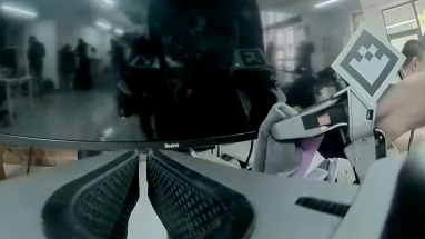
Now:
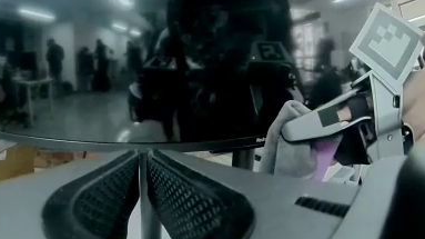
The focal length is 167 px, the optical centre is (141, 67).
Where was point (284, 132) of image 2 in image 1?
moved
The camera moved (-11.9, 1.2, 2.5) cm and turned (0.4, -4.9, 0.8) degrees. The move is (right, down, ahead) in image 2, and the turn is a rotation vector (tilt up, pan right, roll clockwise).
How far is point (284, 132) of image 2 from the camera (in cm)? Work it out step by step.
Match in image 1: it moved, so can't triangulate
Depth: about 17.2 cm
